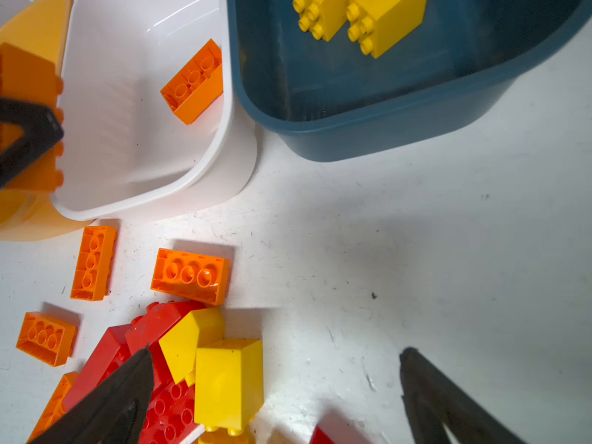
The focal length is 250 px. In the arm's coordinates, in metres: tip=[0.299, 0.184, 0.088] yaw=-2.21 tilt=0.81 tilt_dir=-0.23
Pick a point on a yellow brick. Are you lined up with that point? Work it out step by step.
Yellow brick: at (230, 361)
Where the gripper would land if lowered vertically: (320, 330)
Offset right in the picture ≈ -0.047 m
Offset up in the picture ≈ -0.014 m
Picture right, in the arm's axes = (cos(yaw), sin(yaw)) = (cos(-2.21), sin(-2.21)) = (-0.597, -0.803)
Picture up, in the arm's axes = (-sin(yaw), cos(yaw)) = (0.803, -0.597)
Move = offset right × picture right + offset up × picture up = -0.047 × (-0.597, -0.803) + (-0.014) × (0.803, -0.597) = (0.017, 0.046) m
New position = tip + move = (0.299, 0.184) + (0.017, 0.046) = (0.316, 0.230) m
Distance to move = √(0.017² + 0.046²) = 0.049 m
Lined up (within 0.02 m)? 0.049 ≥ 0.02, so no
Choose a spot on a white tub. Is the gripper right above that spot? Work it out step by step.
White tub: at (146, 167)
Where the gripper would land if lowered vertically: (320, 330)
Offset right in the picture ≈ -0.165 m
Offset up in the picture ≈ 0.134 m
Picture right, in the arm's axes = (cos(yaw), sin(yaw)) = (cos(-2.21), sin(-2.21)) = (-0.597, -0.803)
Picture up, in the arm's axes = (-sin(yaw), cos(yaw)) = (0.803, -0.597)
Move = offset right × picture right + offset up × picture up = -0.165 × (-0.597, -0.803) + 0.134 × (0.803, -0.597) = (0.206, 0.052) m
New position = tip + move = (0.299, 0.184) + (0.206, 0.052) = (0.505, 0.236) m
Distance to move = √(0.206² + 0.052²) = 0.212 m
Lined up (within 0.02 m)? 0.212 ≥ 0.02, so no
